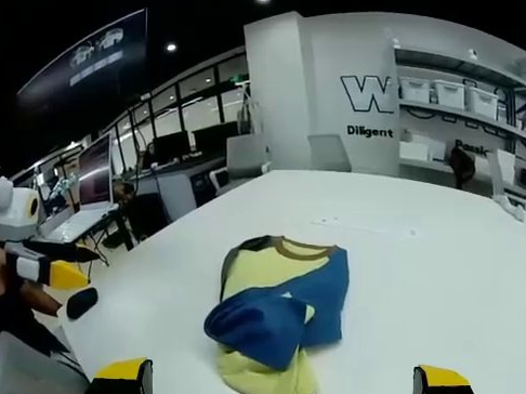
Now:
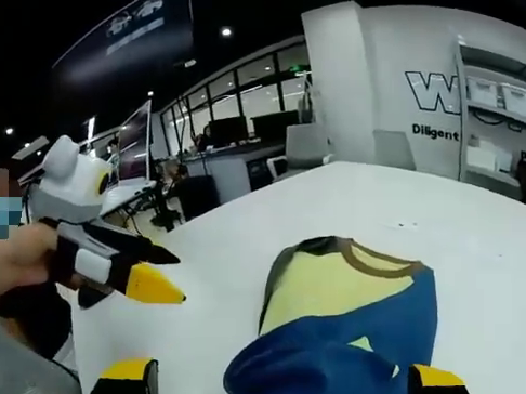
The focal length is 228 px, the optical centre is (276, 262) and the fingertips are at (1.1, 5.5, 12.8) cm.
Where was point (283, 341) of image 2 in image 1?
[238, 301]
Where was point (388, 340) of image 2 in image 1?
[309, 296]
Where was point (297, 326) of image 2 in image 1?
[246, 293]
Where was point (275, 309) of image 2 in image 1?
[230, 287]
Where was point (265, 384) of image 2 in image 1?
[230, 326]
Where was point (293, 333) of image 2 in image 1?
[244, 297]
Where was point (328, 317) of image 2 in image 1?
[267, 288]
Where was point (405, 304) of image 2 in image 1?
[323, 274]
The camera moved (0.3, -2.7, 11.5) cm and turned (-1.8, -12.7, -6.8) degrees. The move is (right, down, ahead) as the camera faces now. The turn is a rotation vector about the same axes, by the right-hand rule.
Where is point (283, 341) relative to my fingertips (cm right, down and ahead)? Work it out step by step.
Same point in image 1: (238, 301)
Lens distortion: small
Corrected for the turn = (238, 301) rotated by (1.8, 12.7, 6.8) degrees = (285, 291)
Shift in y = 291 − 341 = -50 px
Pixels from centre = 291 − 262 = 29 px
Depth = (focal length × move down − pixels from centre × move ahead) ÷ shift = (228 × (-2.7) − 29 × 11.5) ÷ (-50) = (-615.6 − 333.5) ÷ (-50) = -949.1 ÷ (-50) = 19.0 cm
Right of the camera ≈ 0.6 cm
Down from the camera ≈ 6.9 cm
From the fingertips = (right, down, depth) − fingertips = (0.6, 6.9, 19.0) − (1.1, 5.5, 12.8) = (-0.5, 1.4, 6.2) cm
Between the fingers? no
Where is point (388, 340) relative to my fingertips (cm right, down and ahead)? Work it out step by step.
Same point in image 1: (309, 296)
Lens distortion: too large to triangulate
Depth by eye ≈ 19.1 cm
Right of the camera ≈ 10.6 cm
Down from the camera ≈ 7.5 cm
From the fingertips = (right, down, depth) − fingertips = (10.6, 7.5, 19.1) − (1.1, 5.5, 12.8) = (9.5, 2.0, 6.3) cm
Between the fingers? no
